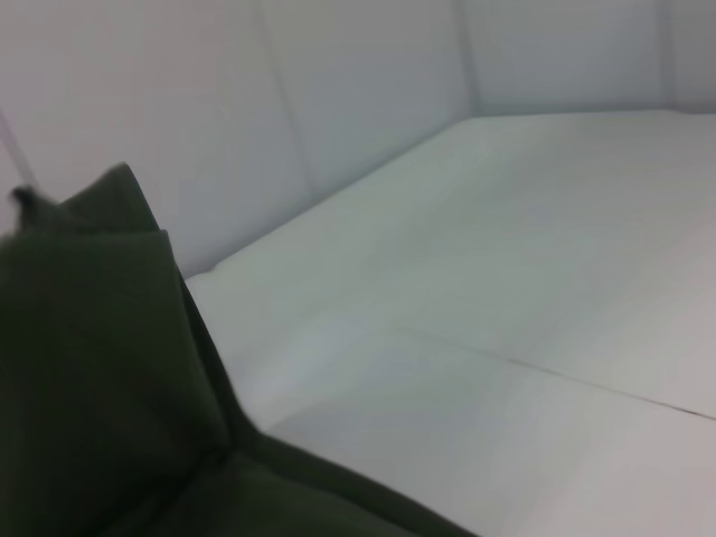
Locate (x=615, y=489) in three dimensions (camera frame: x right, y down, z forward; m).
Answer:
(0.153, 0.134, 0.418)

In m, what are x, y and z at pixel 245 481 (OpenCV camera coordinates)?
(-0.090, 0.159, 0.514)

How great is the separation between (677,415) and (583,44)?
0.750 metres

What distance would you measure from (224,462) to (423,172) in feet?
2.151

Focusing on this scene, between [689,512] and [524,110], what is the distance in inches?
36.05

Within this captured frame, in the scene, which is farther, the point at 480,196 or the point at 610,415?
the point at 480,196

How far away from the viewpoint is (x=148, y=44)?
91.5cm

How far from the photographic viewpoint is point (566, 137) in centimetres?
101.7

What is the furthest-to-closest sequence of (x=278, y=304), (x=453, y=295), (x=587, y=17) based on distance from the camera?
(x=587, y=17) → (x=278, y=304) → (x=453, y=295)

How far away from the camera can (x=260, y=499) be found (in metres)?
0.493

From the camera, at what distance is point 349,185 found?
1161 millimetres

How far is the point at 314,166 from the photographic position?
1115 millimetres

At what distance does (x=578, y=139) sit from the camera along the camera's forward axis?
0.996 m

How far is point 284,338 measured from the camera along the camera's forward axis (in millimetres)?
730

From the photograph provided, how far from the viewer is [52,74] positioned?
855mm

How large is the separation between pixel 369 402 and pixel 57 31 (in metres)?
0.622

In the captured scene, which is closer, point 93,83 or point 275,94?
point 93,83

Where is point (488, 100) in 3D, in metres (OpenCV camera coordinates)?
(0.226, -0.313, 1.247)

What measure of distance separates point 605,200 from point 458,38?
55.7 cm

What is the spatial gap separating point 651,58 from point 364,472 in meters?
0.774

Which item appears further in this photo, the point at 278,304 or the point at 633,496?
the point at 278,304

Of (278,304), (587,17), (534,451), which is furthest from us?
(587,17)

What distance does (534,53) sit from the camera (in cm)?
112.2
